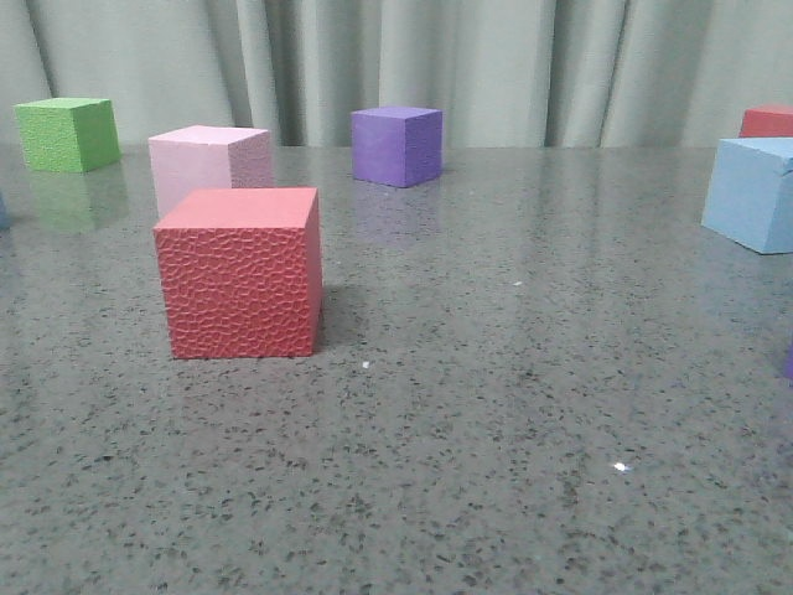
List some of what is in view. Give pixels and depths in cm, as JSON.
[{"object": "red textured foam cube", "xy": [242, 268], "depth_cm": 25.0}, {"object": "green foam cube", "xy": [57, 135], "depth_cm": 56.1}, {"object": "red foam cube", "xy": [755, 123], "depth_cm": 54.5}, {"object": "grey curtain backdrop", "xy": [498, 73], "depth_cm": 67.6}, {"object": "pink foam cube", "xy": [201, 158], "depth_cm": 41.0}, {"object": "dark purple foam cube", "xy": [400, 148], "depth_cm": 51.8}]
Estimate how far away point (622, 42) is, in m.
0.66
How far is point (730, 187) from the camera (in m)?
0.40
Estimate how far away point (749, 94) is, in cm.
70.5
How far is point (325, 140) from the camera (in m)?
0.72
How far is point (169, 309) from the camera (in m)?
0.26
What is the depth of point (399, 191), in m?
0.53
